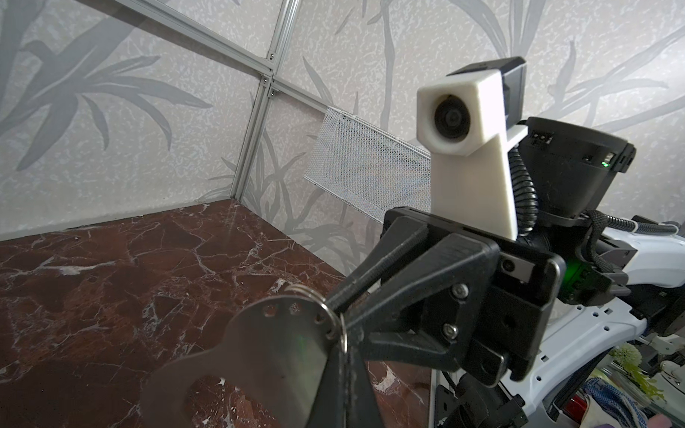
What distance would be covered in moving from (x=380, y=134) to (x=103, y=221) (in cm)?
62.9

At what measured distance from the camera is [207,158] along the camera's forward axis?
71.8 cm

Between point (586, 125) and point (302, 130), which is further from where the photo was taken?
point (302, 130)

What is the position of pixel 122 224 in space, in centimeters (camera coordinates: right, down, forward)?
(-45.3, 1.9, 52.5)

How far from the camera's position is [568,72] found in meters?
0.523

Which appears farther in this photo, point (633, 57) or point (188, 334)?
point (633, 57)

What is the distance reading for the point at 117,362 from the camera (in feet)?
1.070

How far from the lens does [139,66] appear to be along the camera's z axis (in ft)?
1.584

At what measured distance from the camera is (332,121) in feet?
2.203

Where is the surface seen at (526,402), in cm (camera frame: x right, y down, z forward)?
(24.9, 23.8, 33.6)

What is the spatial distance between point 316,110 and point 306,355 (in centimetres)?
71.5

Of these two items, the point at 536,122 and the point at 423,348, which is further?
the point at 536,122

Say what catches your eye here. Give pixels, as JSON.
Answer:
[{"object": "keyring", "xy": [260, 362]}]

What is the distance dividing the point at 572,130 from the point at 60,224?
2.406 feet

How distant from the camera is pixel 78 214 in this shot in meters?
0.502

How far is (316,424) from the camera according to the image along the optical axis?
0.061m

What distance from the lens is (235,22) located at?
600 mm

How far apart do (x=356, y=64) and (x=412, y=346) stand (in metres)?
0.702
